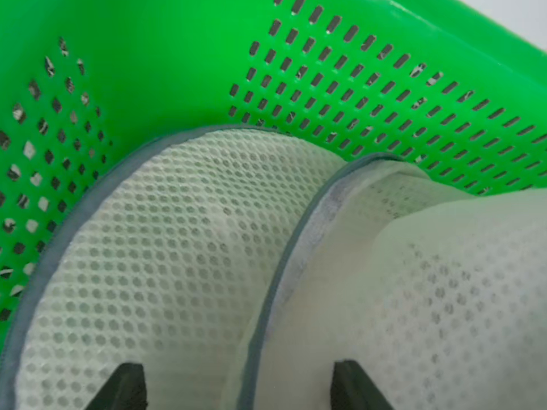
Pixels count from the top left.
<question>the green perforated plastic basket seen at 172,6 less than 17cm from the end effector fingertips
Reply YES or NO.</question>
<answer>YES</answer>
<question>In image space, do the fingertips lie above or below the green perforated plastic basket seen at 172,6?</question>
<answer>below</answer>
